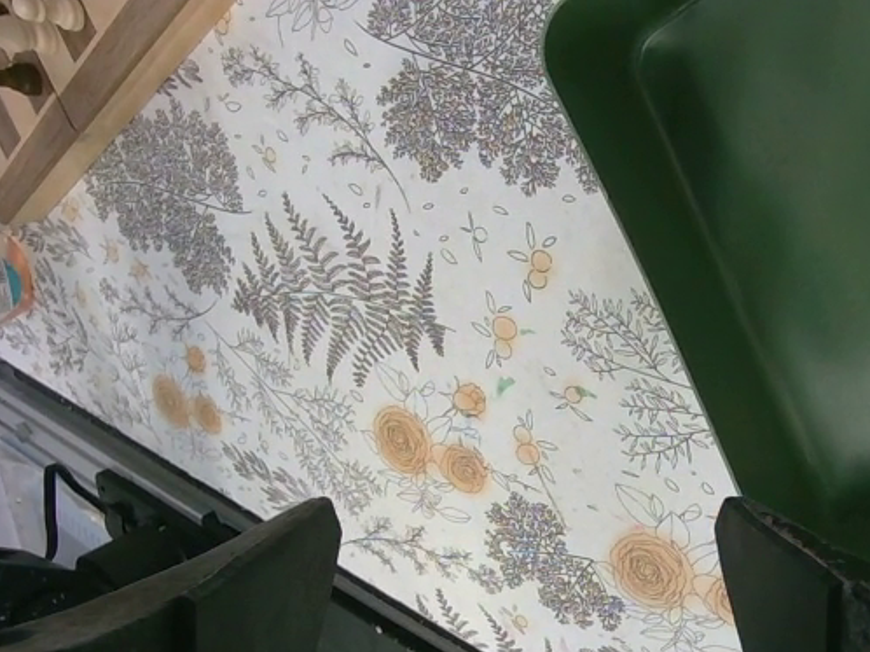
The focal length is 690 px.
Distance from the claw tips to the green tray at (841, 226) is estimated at 15.2 centimeters.
